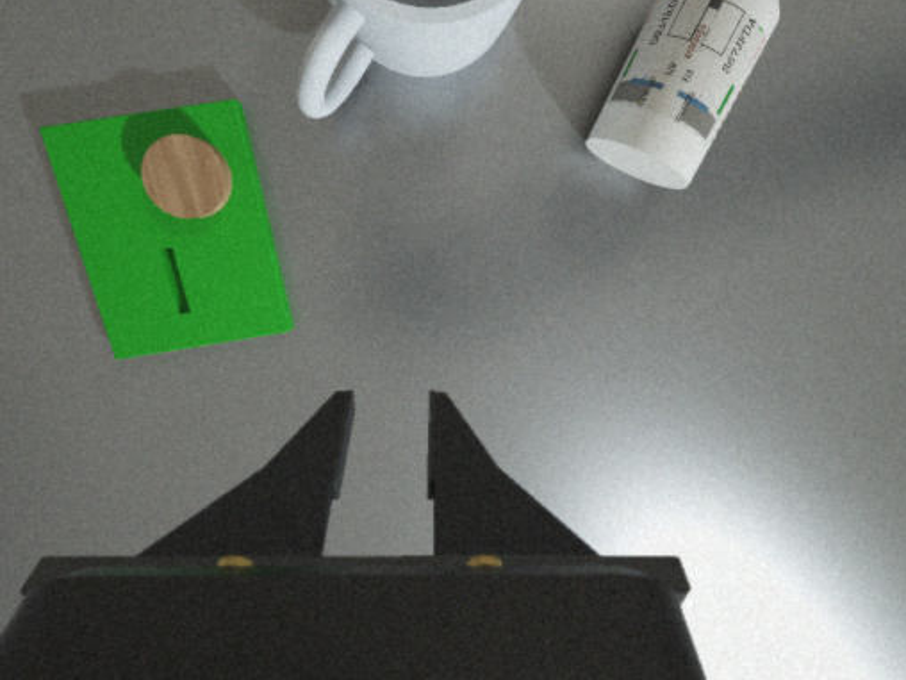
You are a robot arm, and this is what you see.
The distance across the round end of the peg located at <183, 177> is 3.4 cm.
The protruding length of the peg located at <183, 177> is 0.9 cm.
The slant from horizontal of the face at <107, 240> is 0 deg.
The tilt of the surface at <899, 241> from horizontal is 0 deg.
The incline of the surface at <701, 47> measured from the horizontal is 15 deg.
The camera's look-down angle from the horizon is 75 deg.
